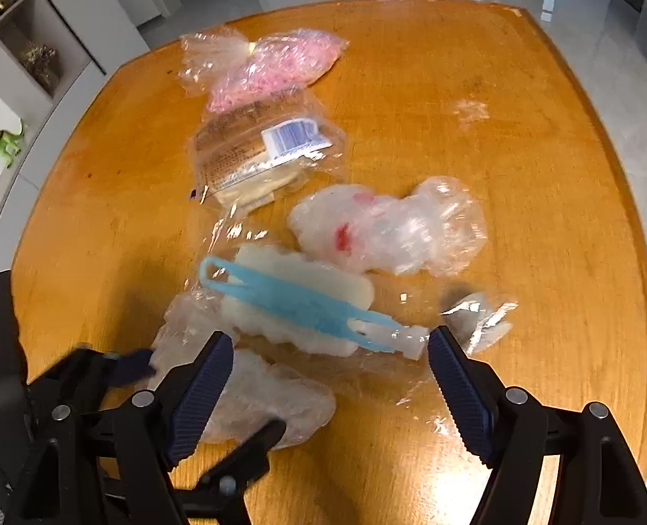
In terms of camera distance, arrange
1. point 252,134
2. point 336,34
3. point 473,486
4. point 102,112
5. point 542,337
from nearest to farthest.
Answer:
1. point 473,486
2. point 542,337
3. point 252,134
4. point 336,34
5. point 102,112

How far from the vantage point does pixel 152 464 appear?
50 millimetres

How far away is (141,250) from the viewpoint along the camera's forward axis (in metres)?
0.23

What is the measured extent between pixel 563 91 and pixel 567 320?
0.24 metres

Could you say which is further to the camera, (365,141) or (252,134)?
(365,141)

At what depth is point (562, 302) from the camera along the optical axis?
154mm

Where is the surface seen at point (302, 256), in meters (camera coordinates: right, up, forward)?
(-0.012, 0.003, 0.175)

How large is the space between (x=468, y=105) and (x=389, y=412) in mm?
244

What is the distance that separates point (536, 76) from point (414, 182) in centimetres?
20.5

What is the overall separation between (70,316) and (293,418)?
9.61 inches

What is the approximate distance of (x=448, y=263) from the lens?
168 millimetres

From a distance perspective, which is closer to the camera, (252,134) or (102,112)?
(252,134)

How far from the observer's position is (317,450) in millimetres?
156

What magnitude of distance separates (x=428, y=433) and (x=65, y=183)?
49.4cm

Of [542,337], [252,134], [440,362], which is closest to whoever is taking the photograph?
[440,362]

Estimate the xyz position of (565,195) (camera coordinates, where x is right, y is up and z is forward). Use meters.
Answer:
(0.179, 0.049, 0.177)

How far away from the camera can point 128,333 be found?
20.4 cm

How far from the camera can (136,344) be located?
20.0 centimetres

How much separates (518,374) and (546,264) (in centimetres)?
7.2

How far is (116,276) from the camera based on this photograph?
225mm

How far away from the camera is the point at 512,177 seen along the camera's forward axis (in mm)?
192

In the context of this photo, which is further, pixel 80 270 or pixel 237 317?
pixel 80 270

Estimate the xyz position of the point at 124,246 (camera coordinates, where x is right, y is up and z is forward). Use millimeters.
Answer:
(-174, 13, 235)
